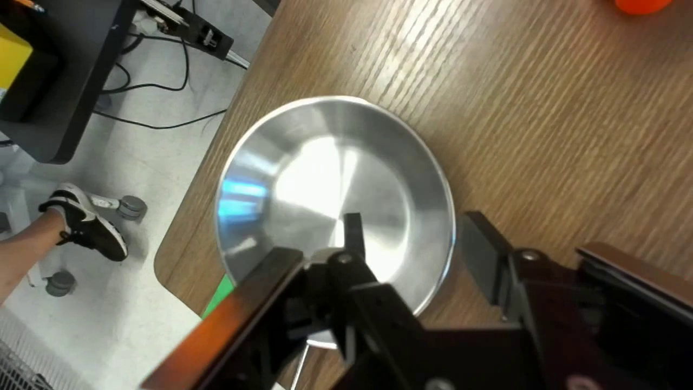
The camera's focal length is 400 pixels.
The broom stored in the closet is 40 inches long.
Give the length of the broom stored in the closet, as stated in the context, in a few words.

40 inches

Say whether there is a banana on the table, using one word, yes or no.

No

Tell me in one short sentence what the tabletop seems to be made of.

The tabletop seems to be made of wood.

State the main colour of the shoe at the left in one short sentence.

The shoe is mostly black.

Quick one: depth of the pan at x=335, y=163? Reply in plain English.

Relative to the camera, the pan at x=335, y=163 sits at a depth of 233 mm.

